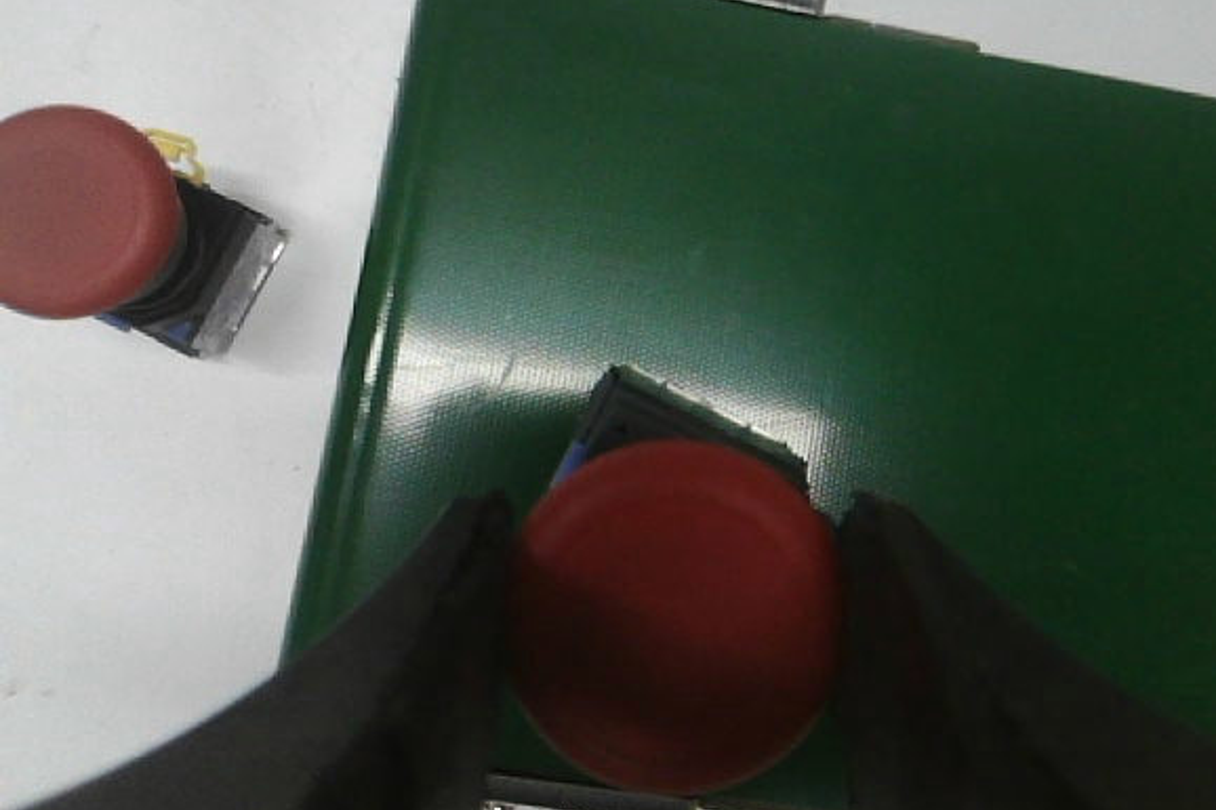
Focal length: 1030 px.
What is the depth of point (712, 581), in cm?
11.7
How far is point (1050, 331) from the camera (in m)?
0.203
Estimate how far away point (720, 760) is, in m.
0.117
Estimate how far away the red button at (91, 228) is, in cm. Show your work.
Physical size ≈ 3.6 cm
Edge pixels: (91, 110), (91, 312)
Size in pixels = 312 - 110 = 202 px
Distance = focal length × physical size / size in pixels = 1030 × 3.6 / 202 = 18.4 cm
